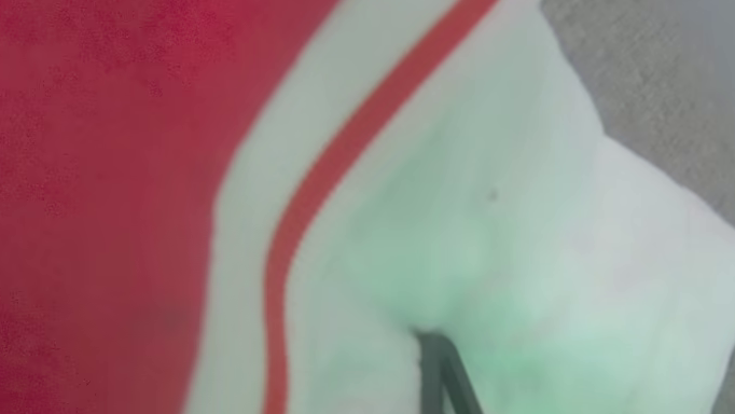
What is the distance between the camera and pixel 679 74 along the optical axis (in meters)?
0.17

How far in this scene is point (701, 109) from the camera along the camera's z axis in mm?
176

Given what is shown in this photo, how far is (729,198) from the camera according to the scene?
0.17 metres

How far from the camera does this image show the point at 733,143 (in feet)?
0.59
